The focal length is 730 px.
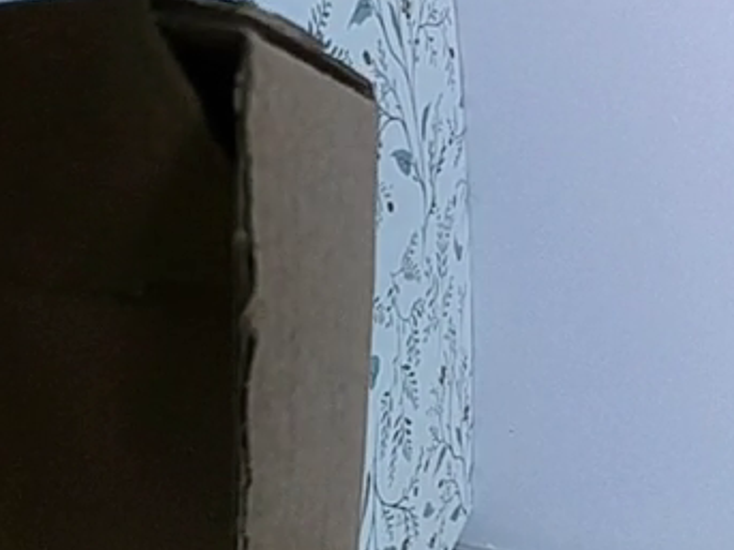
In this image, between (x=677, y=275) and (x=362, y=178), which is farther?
(x=677, y=275)

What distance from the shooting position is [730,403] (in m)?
0.527

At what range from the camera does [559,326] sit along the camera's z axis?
1.844 ft

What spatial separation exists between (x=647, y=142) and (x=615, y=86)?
0.045m

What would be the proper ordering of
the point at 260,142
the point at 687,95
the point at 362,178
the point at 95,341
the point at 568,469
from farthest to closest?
the point at 568,469
the point at 687,95
the point at 95,341
the point at 362,178
the point at 260,142

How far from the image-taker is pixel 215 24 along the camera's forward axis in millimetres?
58

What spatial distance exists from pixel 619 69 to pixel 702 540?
41.2 cm

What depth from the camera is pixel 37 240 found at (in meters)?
0.108

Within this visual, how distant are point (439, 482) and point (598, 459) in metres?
0.146

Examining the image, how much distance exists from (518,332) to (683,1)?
281 millimetres

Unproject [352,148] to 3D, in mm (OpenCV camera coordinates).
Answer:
(-2, -15, 89)

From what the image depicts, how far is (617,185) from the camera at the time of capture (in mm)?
501

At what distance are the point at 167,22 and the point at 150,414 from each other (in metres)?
0.084

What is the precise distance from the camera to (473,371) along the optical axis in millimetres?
607

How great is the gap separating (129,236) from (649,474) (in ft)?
1.904

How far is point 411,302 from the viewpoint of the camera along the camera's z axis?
0.447 m

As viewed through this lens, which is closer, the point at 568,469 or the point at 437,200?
the point at 437,200

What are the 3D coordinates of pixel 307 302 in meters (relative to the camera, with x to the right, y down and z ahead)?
(-0.006, 0.003, 0.077)

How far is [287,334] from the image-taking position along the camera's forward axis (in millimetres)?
71

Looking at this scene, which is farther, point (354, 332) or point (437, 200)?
point (437, 200)

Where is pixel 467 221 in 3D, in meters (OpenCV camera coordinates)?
(0.077, -0.040, 0.552)

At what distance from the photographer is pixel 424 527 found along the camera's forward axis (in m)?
0.528

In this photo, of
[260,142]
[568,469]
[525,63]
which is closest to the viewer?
[260,142]
